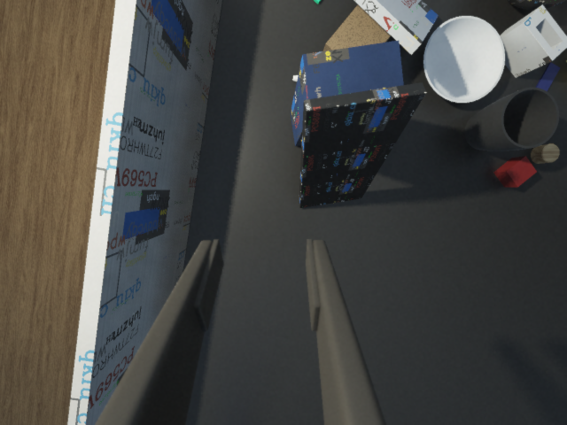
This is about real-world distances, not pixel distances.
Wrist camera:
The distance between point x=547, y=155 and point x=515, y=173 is 2.4 inches.
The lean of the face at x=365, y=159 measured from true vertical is 25°.
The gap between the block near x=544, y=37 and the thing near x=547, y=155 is 4.6 inches.
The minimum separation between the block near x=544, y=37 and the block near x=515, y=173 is 5.1 inches.
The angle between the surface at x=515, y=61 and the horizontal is 90°.
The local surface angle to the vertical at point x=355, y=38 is 90°.
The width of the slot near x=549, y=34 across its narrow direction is 0.7 inches.
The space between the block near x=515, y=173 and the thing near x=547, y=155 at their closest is 0.9 inches.
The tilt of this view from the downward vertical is 5°.
